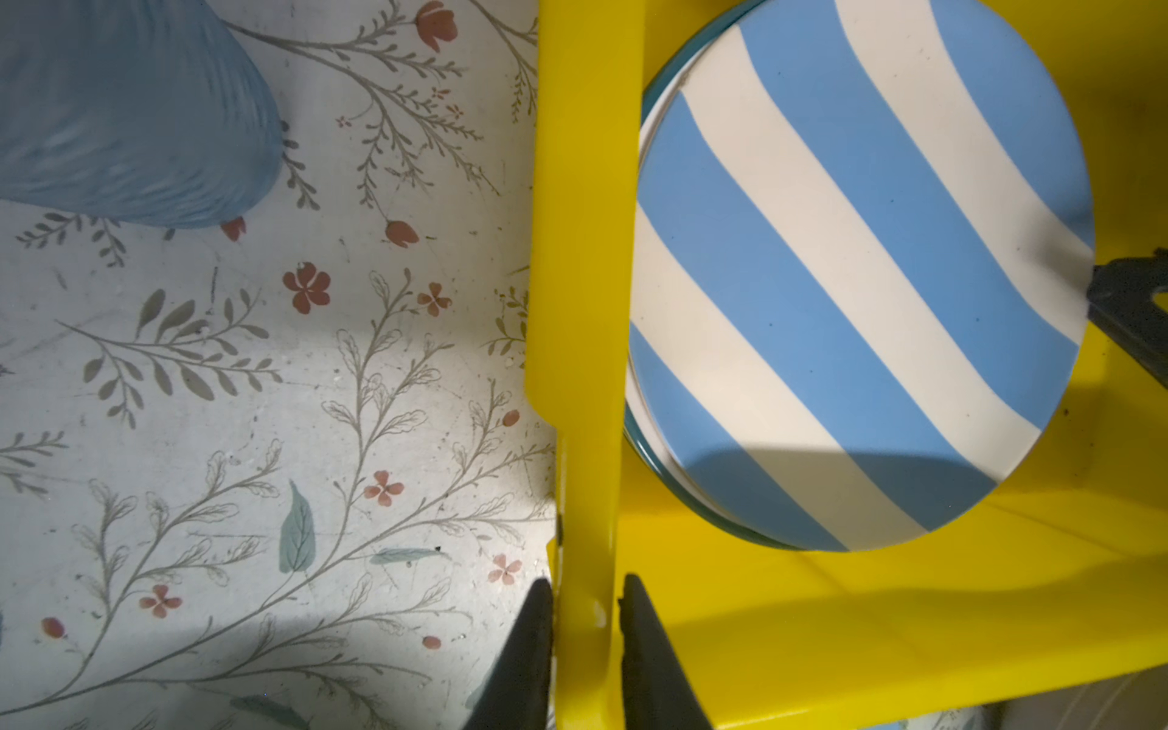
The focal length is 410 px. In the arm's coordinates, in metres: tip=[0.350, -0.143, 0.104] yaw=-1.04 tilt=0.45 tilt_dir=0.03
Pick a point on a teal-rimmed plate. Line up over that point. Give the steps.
Teal-rimmed plate: at (654, 464)
Where the gripper would land: (581, 602)
Gap right in the picture ≈ 0.037 m
Gap up in the picture ≈ 0.014 m
Picture right, in the arm's axes = (cos(yaw), sin(yaw)) = (cos(-1.04), sin(-1.04)) = (0.506, -0.862)
Picture up, in the arm's axes = (-sin(yaw), cos(yaw)) = (0.862, 0.506)
Move = gap right × picture right + gap up × picture up = 0.037 × (0.506, -0.862) + 0.014 × (0.862, 0.506) = (0.031, -0.025) m
Goal = tip + move = (0.350, -0.143) + (0.031, -0.025) = (0.381, -0.168) m
Distance to move = √(0.031² + (-0.025)²) = 0.040 m
Lined up before moving (within 0.02 m)? 0.040 ≥ 0.02, so no
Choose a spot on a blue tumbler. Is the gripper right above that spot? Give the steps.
Blue tumbler: at (126, 114)
Where the gripper would land: (581, 602)
Gap right in the picture ≈ -0.094 m
Gap up in the picture ≈ 0.103 m
Picture right, in the arm's axes = (cos(yaw), sin(yaw)) = (cos(-1.04), sin(-1.04)) = (0.506, -0.862)
Picture up, in the arm's axes = (-sin(yaw), cos(yaw)) = (0.862, 0.506)
Move = gap right × picture right + gap up × picture up = -0.094 × (0.506, -0.862) + 0.103 × (0.862, 0.506) = (0.041, 0.133) m
Goal = tip + move = (0.350, -0.143) + (0.041, 0.133) = (0.391, -0.010) m
Distance to move = √(0.041² + 0.133²) = 0.139 m
Lined up (within 0.02 m)? 0.139 ≥ 0.02, so no
